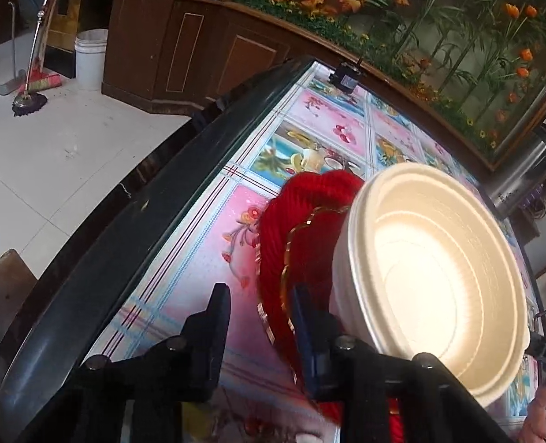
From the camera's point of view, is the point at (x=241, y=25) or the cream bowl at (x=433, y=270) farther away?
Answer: The point at (x=241, y=25).
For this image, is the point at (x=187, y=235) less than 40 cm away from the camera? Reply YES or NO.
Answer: YES.
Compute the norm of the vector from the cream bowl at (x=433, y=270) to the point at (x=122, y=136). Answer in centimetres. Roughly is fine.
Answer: 144 cm.
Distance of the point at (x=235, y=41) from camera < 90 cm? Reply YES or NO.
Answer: NO.
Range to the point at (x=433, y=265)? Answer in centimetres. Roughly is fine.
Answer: 17 cm.
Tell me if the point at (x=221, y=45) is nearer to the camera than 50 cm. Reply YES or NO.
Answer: NO.
